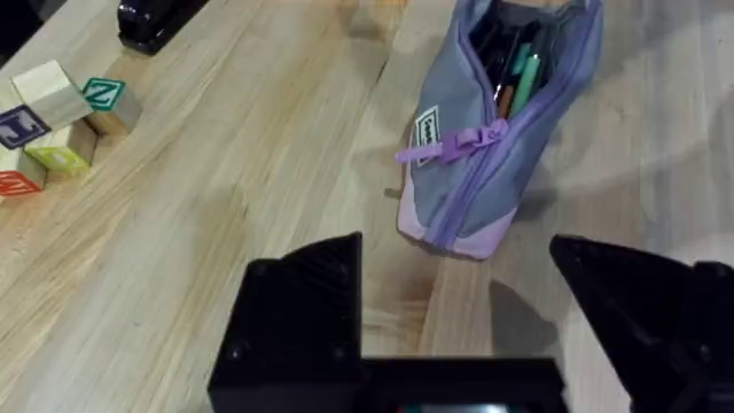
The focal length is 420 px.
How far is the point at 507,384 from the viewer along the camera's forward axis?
0.303 feet

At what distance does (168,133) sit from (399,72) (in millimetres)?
203

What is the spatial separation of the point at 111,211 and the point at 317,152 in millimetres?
157

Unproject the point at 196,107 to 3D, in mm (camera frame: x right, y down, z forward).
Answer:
(-140, -87, 351)

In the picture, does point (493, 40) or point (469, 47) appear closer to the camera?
point (469, 47)

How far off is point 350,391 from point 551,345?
220 millimetres

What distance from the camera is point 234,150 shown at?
33.2 centimetres

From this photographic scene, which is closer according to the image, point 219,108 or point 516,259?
point 516,259

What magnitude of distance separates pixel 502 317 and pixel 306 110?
0.729 feet

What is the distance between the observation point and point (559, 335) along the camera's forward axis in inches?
10.82

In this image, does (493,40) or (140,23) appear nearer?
(493,40)

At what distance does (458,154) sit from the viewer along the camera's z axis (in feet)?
0.802

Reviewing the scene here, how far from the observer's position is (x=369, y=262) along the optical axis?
293mm

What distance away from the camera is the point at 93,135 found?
0.328 meters

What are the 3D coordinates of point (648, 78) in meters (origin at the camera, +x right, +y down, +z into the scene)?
(0.260, -0.121, 0.381)

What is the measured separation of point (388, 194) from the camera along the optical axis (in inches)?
12.53

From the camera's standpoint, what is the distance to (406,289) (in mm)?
286

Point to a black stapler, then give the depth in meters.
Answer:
(155, 17), 0.365 meters
